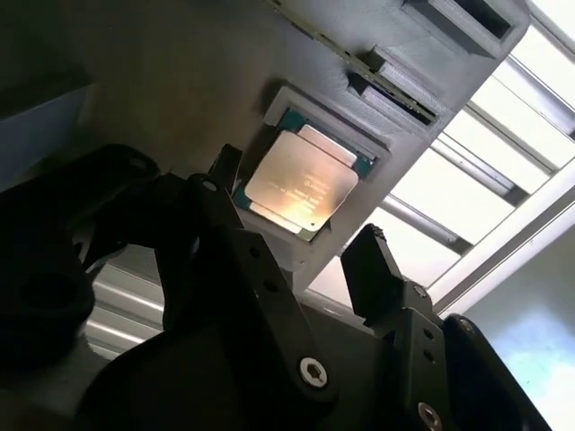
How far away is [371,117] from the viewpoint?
16.0 cm

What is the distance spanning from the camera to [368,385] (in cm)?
7.5

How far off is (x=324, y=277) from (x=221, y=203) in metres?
0.129

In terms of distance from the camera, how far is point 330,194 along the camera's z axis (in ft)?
0.537

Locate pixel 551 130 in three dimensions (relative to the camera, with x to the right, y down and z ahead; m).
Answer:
(0.129, -0.041, 0.172)

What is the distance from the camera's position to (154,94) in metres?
0.154

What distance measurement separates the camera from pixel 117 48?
14.4 centimetres

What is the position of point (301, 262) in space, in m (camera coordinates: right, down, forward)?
(0.008, 0.027, 0.203)

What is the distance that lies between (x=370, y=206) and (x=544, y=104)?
0.305 feet

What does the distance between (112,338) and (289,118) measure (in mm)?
203

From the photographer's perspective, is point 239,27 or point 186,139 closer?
point 239,27

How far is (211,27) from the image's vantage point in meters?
0.141

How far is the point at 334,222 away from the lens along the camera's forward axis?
0.615ft

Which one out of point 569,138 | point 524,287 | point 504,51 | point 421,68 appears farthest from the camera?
point 524,287

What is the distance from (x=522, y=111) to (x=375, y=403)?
0.160m

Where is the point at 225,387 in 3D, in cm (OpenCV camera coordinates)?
(-1.1, 3.1, 6.3)

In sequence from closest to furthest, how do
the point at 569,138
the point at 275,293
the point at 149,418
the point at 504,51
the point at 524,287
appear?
the point at 149,418 → the point at 275,293 → the point at 504,51 → the point at 569,138 → the point at 524,287

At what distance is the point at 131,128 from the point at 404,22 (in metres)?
0.125

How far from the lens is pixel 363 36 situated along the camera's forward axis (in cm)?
14.2

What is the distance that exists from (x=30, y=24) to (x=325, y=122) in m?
0.124

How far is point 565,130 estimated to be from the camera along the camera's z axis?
172 mm

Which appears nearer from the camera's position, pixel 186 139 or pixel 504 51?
pixel 504 51
